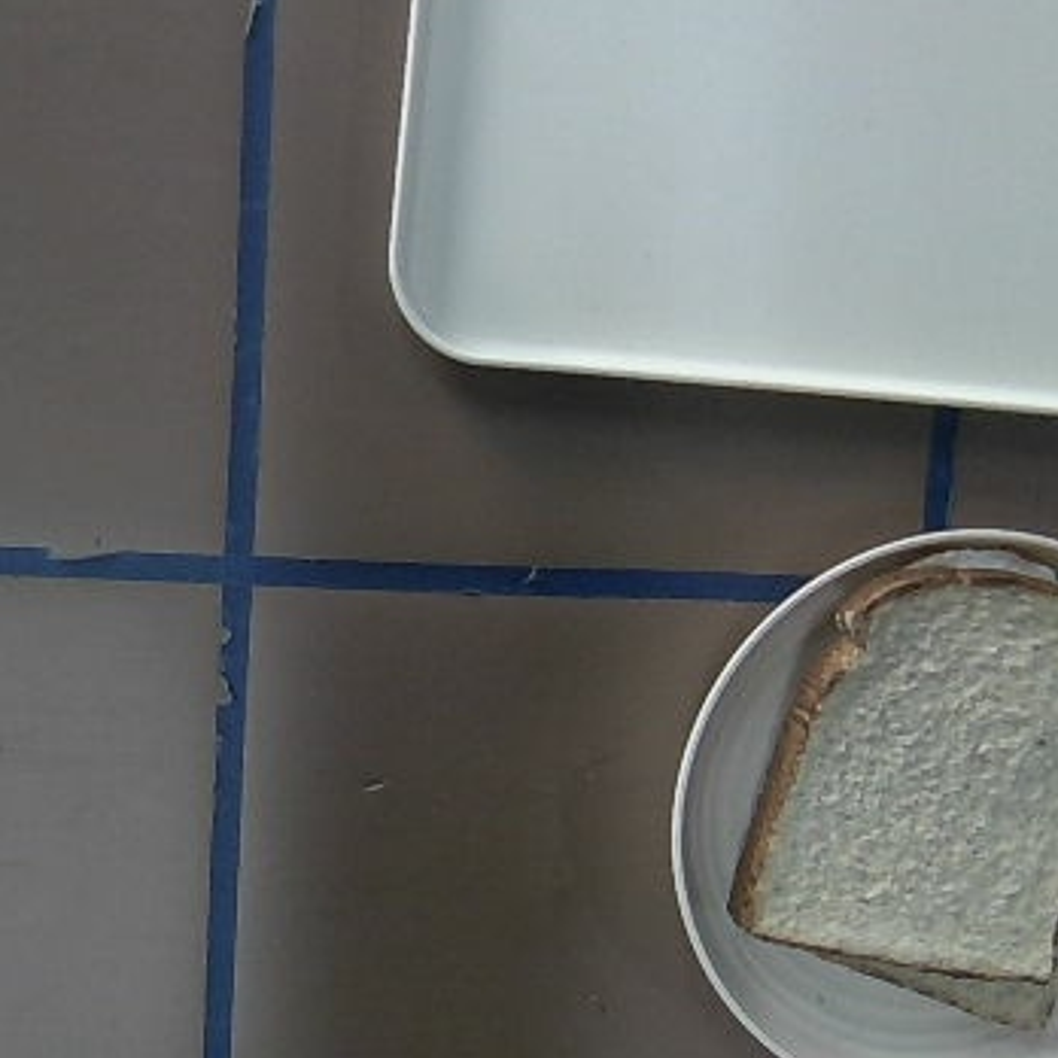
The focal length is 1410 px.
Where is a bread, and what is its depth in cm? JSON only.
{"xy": [937, 807], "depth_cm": 46.1}
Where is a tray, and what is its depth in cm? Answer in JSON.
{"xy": [965, 171], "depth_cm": 47.6}
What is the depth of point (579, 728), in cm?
49.3
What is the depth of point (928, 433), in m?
0.488
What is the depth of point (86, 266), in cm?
47.0
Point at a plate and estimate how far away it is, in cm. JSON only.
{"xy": [871, 1038], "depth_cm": 49.8}
